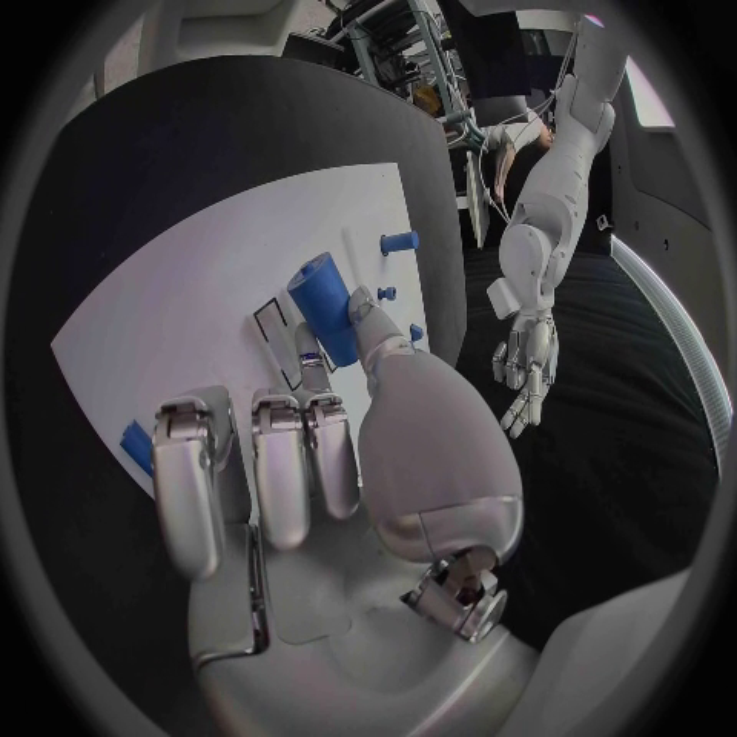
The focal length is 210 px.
depth from camera for the surface at 232,261
=> 11.5 cm
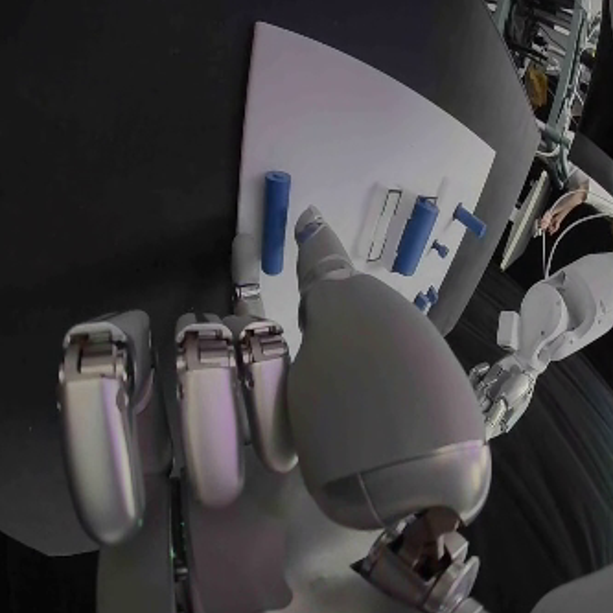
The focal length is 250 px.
depth from camera for the surface at 374,85
=> 13.5 cm
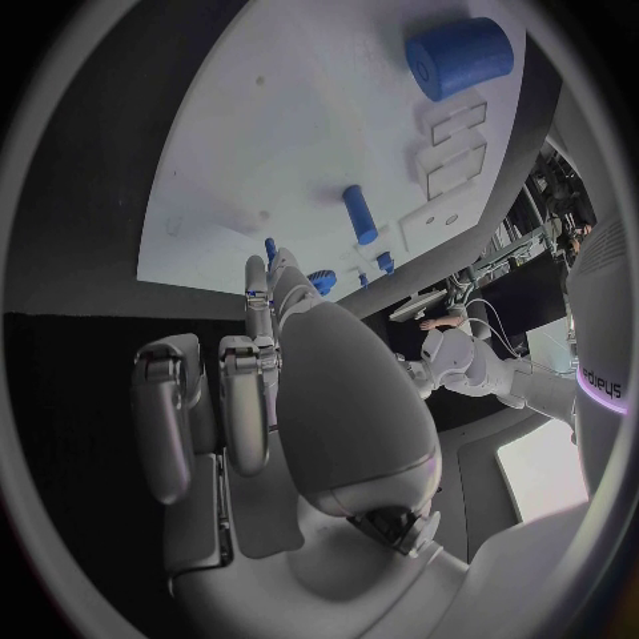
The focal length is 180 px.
depth from camera for the surface at 185,233
=> 12.1 cm
